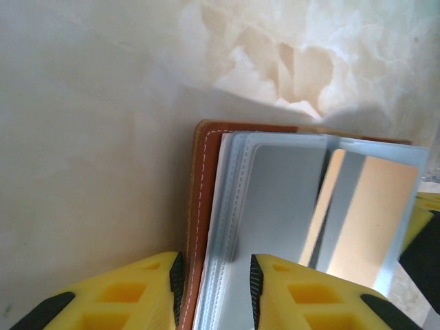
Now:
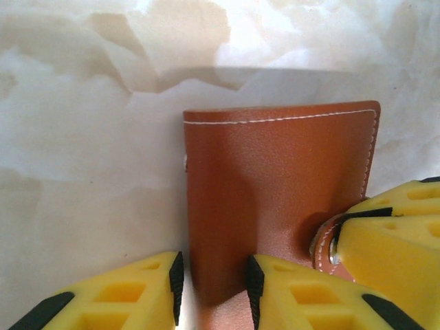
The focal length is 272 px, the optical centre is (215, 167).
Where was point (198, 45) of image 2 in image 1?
[316, 81]
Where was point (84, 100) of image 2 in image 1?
[258, 92]
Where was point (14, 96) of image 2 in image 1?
[230, 75]
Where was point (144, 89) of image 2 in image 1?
[285, 97]
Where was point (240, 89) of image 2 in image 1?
[323, 117]
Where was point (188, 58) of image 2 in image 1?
[310, 87]
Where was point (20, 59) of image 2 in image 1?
[242, 54]
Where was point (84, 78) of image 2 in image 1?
[263, 78]
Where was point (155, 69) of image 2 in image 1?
[294, 87]
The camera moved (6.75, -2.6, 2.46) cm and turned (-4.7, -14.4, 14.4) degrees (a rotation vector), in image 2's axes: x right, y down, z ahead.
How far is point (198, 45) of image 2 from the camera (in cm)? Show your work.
Match in image 1: (316, 81)
Lens distortion: small
With the camera's turn undone = (316, 81) rotated by (4.7, 14.4, -14.4) degrees = (375, 7)
Shift in x = 375 − 198 = 177 px
Pixels from centre = 375 − 215 = 160 px
Depth = (focal length × move right − pixels from centre × move ahead) ÷ shift = (272 × 6.75 − 160 × 2.46) ÷ 177 = (1836 − 393.6) ÷ 177 = 1442.4 ÷ 177 = 8.1 cm
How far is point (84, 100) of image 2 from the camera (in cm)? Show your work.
Match in image 1: (258, 92)
Lens distortion: small
With the camera's turn undone = (258, 92) rotated by (4.7, 14.4, -14.4) degrees = (308, 43)
Shift in x = 308 − 84 = 224 px
Pixels from centre = 308 − 215 = 93 px
Depth = (focal length × move right − pixels from centre × move ahead) ÷ shift = (272 × 6.75 − 93 × 2.46) ÷ 224 = (1836 − 228.78) ÷ 224 = 1607.22 ÷ 224 = 7.2 cm
